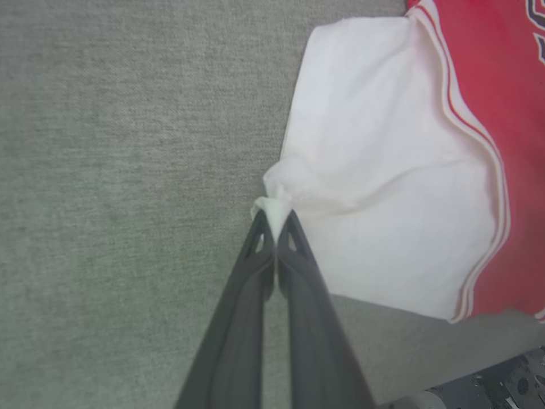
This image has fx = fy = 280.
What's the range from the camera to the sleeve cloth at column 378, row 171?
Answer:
13.5 cm
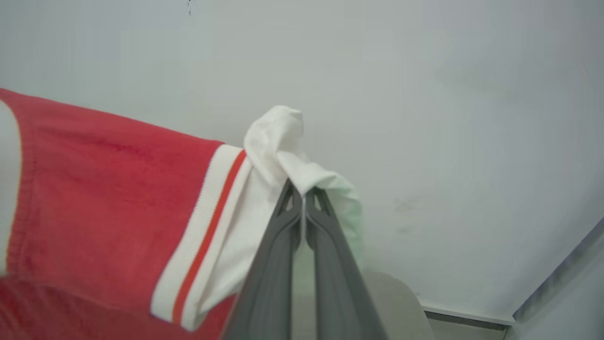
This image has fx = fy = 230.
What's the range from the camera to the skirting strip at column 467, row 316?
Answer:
79.9 cm
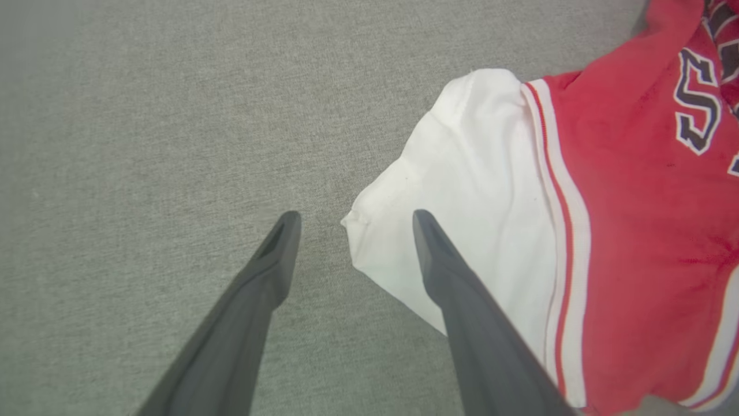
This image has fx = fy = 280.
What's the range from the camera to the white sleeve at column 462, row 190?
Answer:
14.4 cm
